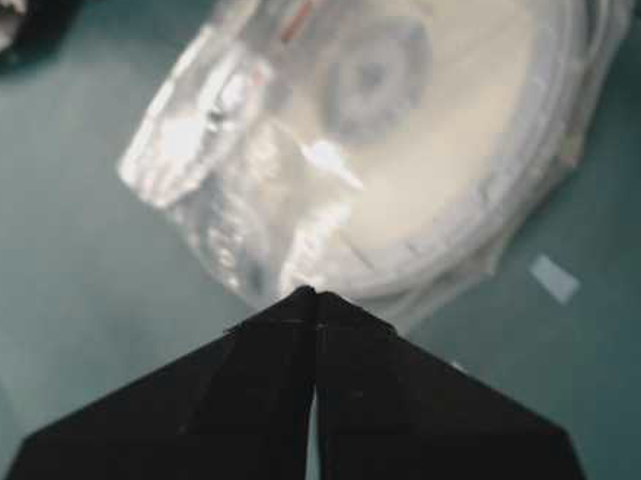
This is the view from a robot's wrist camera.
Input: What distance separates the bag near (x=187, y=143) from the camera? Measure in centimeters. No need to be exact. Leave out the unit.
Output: 46
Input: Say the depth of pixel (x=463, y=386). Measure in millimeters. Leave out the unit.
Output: 100
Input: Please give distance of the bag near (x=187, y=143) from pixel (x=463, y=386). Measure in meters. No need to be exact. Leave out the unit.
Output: 0.37
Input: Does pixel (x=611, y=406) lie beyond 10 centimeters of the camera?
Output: Yes
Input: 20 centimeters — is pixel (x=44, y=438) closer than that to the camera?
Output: Yes
